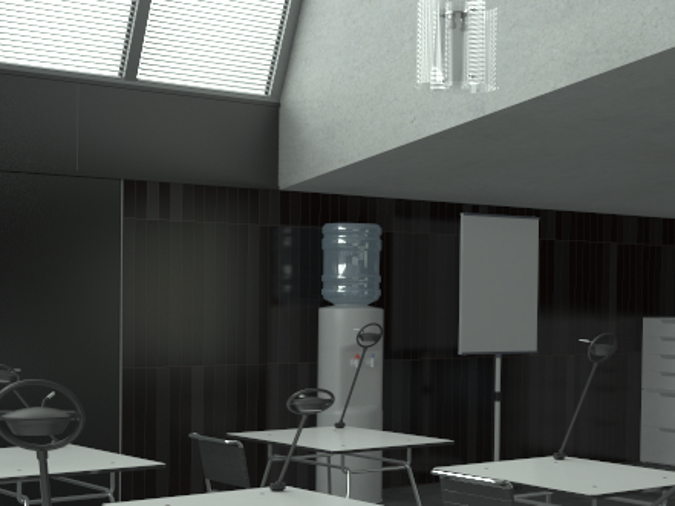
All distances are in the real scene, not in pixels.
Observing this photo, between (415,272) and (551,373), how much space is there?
1529mm

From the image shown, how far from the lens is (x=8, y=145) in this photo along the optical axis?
7.72 meters

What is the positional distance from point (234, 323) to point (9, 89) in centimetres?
192

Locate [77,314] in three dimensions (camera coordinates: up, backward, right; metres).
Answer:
(-0.35, -7.94, -1.47)

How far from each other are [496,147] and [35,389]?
116 inches

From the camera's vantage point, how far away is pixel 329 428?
22.5ft

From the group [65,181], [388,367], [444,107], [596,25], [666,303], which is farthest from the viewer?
[666,303]

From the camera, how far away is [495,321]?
9261mm

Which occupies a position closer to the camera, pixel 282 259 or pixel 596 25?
pixel 596 25

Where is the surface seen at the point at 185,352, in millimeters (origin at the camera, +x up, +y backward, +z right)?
(-603, -8320, -903)

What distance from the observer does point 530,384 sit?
9998 mm

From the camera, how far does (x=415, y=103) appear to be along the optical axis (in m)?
7.65

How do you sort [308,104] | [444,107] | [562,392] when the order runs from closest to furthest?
1. [444,107]
2. [308,104]
3. [562,392]

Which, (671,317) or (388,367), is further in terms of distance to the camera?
(671,317)

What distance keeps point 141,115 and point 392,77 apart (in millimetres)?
1510

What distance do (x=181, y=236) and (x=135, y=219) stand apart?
0.31m

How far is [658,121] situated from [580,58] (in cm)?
114

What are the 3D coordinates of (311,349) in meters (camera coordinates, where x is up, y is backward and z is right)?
(-0.63, -8.85, -0.16)

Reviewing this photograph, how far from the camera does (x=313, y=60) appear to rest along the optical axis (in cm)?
849

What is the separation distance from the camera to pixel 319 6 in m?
8.46

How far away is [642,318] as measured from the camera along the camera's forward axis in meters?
10.7

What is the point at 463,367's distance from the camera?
9.61 metres

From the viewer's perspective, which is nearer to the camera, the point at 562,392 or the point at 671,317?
the point at 562,392
